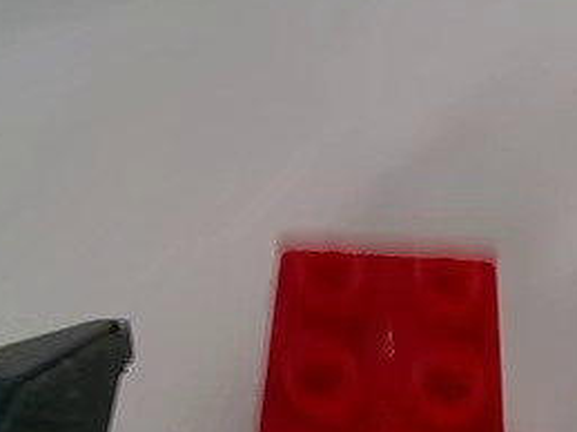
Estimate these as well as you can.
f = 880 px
| farther from camera (the red cube located at x=382, y=386 vs point x=520, y=208) | Point x=520, y=208 |
| est. distance point x=384, y=428 to point x=520, y=208 | 8 cm |
| distant one of point x=375, y=201, point x=284, y=261 | Point x=375, y=201 |
| range to point x=408, y=321 | 12 cm |
| more distant of point x=533, y=194 / point x=384, y=428 | Point x=533, y=194 |
| spatial distance the red cube located at x=382, y=386 to point x=408, y=321 | 1 cm |
| estimated depth of point x=451, y=163 | 19 cm |
